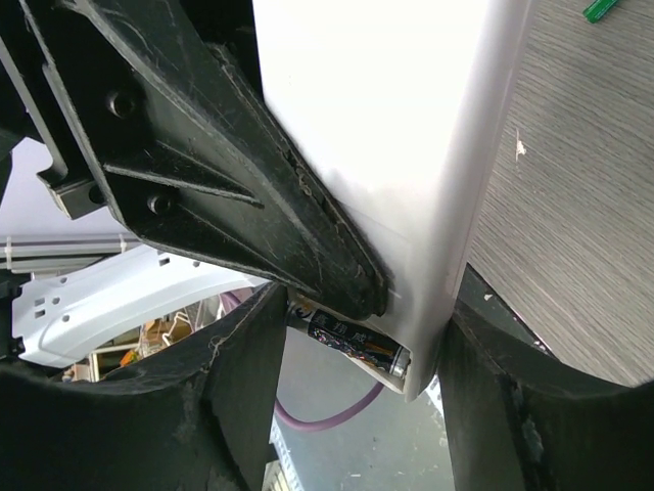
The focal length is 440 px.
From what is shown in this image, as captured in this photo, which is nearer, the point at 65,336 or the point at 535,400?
the point at 535,400

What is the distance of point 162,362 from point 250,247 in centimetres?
4.5

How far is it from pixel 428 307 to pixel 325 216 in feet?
0.10

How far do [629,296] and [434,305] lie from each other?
0.21 meters

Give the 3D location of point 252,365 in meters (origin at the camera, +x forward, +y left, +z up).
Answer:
(0.106, 0.017, -0.028)

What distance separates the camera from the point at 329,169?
0.317ft

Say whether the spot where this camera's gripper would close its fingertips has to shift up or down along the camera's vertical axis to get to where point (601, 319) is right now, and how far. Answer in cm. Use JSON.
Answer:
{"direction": "down", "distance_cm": 2.9}

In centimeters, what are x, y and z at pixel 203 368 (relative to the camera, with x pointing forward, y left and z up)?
(8.1, 2.2, -2.2)

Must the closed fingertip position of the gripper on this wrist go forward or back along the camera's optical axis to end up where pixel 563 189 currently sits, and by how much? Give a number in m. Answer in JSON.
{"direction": "forward", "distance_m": 0.131}

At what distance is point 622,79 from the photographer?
245 mm

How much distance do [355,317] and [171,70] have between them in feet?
0.22

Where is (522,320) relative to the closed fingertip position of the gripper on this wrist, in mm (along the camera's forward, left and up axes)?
(165, -133, -38)

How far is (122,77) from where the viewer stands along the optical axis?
4.49 inches

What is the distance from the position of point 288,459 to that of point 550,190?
1.876 ft

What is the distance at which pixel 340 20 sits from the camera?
75 millimetres

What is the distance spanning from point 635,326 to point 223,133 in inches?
10.34

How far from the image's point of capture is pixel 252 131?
0.319 feet

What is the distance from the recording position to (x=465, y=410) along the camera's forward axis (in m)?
0.10

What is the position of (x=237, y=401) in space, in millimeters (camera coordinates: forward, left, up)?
(95, 19, -33)

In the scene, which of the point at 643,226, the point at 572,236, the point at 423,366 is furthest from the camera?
the point at 572,236

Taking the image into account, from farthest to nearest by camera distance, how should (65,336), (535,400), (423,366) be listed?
1. (65,336)
2. (423,366)
3. (535,400)

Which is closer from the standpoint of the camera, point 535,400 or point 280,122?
point 535,400

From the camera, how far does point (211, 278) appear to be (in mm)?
366

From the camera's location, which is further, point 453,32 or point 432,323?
point 432,323

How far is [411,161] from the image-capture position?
7.9cm

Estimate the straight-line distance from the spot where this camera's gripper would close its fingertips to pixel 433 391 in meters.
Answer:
0.29

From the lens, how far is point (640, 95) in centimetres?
23.7
